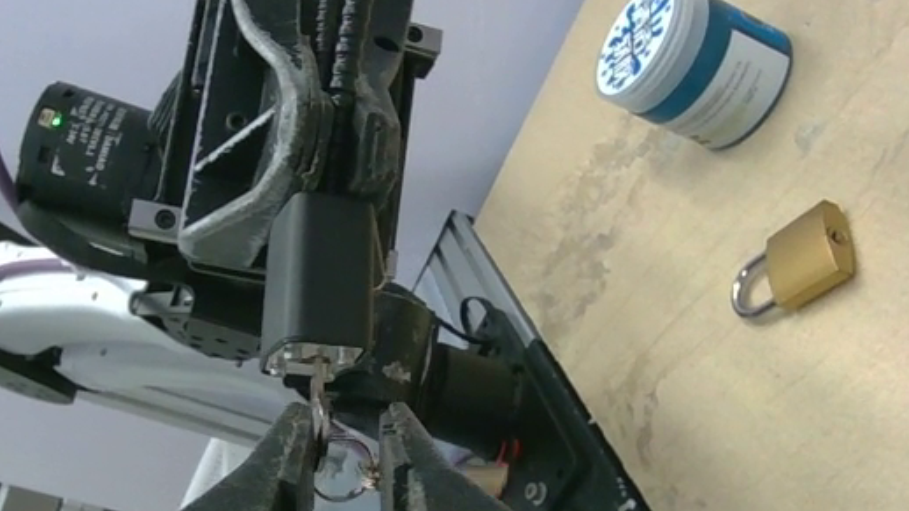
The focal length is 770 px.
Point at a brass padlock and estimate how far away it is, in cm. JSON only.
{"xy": [808, 257], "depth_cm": 30.8}
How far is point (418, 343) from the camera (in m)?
0.46
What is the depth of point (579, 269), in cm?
50.3
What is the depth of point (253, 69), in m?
0.22
